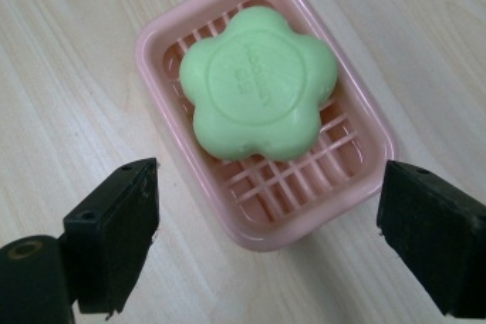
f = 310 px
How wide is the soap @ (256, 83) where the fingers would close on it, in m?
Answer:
Around 0.064 m across.
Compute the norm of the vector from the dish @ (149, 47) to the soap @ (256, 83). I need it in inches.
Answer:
It's about 2.4 in.
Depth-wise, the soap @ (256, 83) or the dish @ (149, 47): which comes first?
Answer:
That's the soap.
